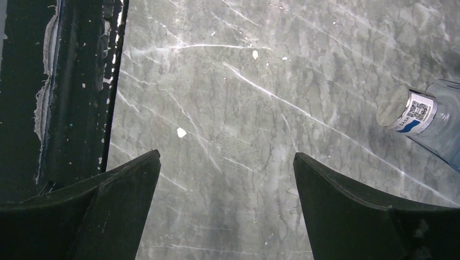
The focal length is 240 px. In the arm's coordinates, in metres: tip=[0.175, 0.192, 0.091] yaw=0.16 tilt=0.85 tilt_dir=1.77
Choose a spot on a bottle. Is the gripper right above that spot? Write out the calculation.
Bottle: pixel (419, 113)
Spot straight below the gripper: (232, 145)
Offset right in the picture ≈ 0.131 m
Offset up in the picture ≈ 0.029 m
Picture right, in the arm's axes = (cos(yaw), sin(yaw)) = (cos(0.16), sin(0.16)) = (0.987, 0.159)
Picture up, in the arm's axes = (-sin(yaw), cos(yaw)) = (-0.159, 0.987)
Move = offset right · picture right + offset up · picture up = 0.131 · (0.987, 0.159) + 0.029 · (-0.159, 0.987) = (0.125, 0.049) m
Goal = tip + move = (0.175, 0.192) + (0.125, 0.049) = (0.300, 0.241) m
Distance to move = √(0.125² + 0.049²) = 0.134 m
Lined up (within 0.02 m)? 0.134 ≥ 0.02, so no
